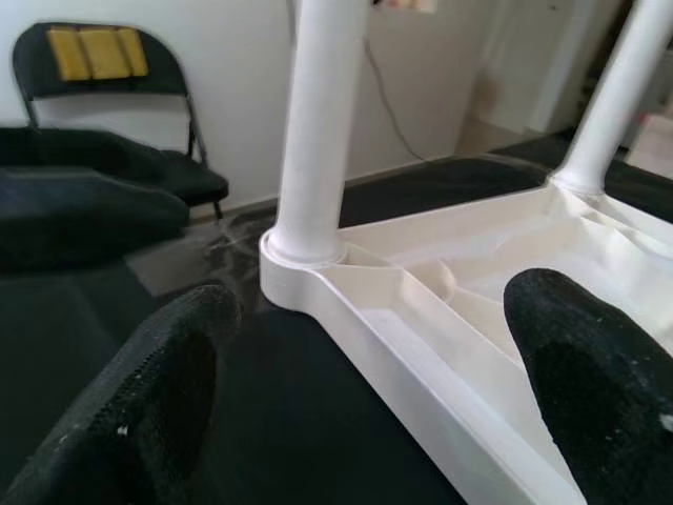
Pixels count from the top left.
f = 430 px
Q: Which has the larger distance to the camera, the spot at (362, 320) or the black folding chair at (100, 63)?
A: the black folding chair at (100, 63)
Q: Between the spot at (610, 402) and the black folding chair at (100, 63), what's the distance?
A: about 1197 mm
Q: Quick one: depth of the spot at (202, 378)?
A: about 81 mm
